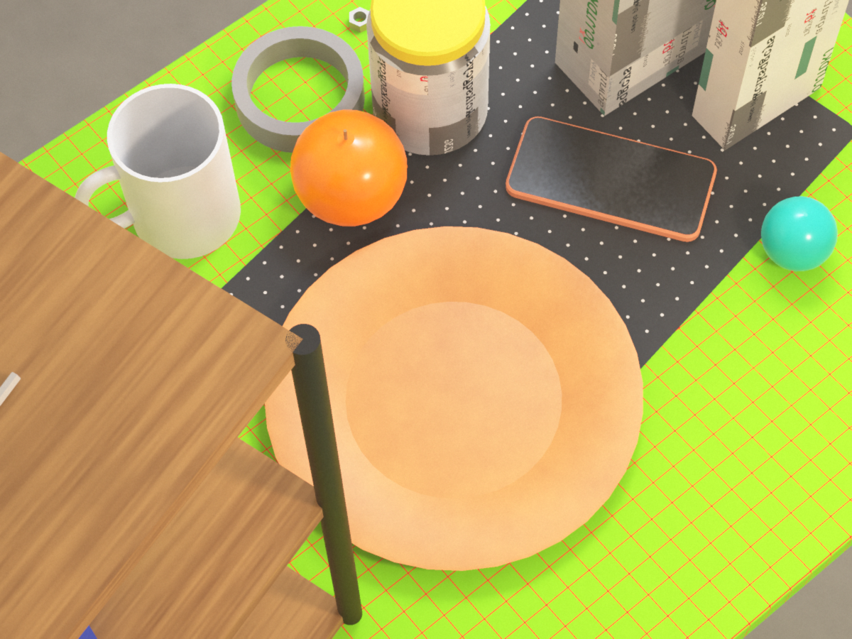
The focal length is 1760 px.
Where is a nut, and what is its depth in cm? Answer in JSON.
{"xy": [358, 15], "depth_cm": 136.4}
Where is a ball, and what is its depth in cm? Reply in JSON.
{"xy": [799, 233], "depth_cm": 121.6}
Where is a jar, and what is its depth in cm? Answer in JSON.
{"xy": [429, 70], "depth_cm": 121.0}
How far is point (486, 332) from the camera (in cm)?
123.6
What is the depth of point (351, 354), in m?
1.23
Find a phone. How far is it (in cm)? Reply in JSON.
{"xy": [611, 178], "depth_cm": 128.7}
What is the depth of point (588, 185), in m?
1.28
